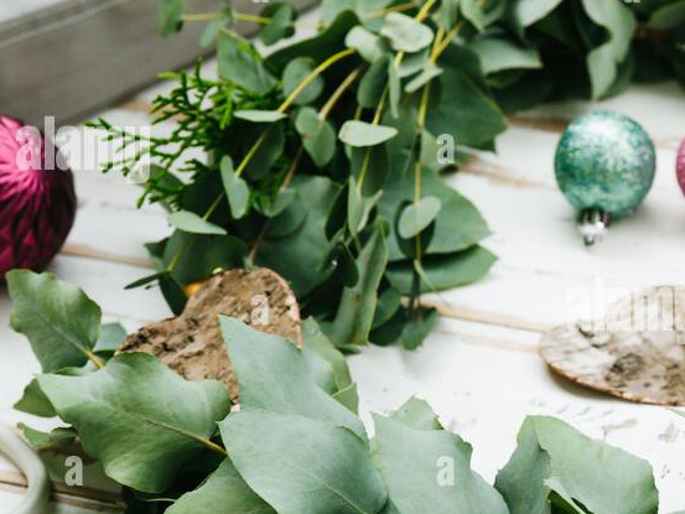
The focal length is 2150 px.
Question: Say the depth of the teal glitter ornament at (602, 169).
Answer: ~31.3 inches

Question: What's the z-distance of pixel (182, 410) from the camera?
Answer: ~25.9 inches

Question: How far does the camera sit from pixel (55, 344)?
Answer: ~27.5 inches

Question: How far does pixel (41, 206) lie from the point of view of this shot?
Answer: ~30.2 inches

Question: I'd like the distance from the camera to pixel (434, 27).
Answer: ~32.8 inches

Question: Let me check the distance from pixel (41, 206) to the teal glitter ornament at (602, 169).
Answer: ~8.0 inches

